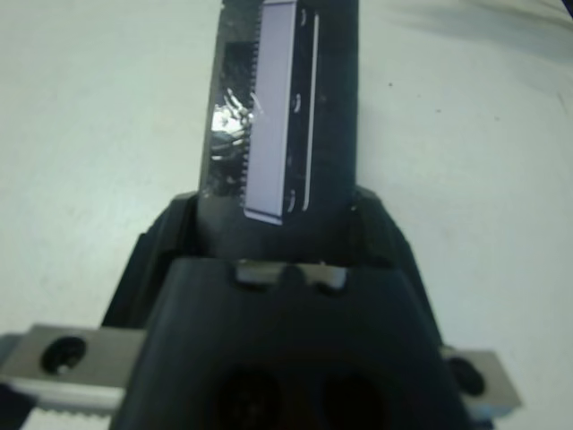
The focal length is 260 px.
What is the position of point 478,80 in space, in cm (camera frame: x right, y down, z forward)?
(13.0, -8.5, 16.3)

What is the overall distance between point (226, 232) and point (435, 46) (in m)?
0.193

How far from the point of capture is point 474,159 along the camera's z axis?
5.37 inches

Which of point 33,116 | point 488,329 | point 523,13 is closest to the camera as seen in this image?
point 488,329

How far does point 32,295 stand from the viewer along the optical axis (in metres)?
0.096

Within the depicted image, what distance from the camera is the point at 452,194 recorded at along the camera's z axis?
0.414 ft

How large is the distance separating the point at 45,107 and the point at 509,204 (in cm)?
23.5

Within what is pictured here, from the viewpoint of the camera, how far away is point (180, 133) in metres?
0.130

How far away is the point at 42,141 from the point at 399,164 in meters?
0.172

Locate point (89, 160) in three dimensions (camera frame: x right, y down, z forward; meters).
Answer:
(-0.082, -0.025, 0.120)

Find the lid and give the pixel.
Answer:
(286,117)

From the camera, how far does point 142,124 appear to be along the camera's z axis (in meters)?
0.131

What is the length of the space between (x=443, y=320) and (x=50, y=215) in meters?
0.163

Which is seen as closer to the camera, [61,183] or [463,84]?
[61,183]

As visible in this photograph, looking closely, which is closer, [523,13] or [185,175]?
[185,175]

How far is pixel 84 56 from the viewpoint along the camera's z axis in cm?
14.8

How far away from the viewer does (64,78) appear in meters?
0.140

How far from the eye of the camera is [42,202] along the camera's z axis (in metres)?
0.110
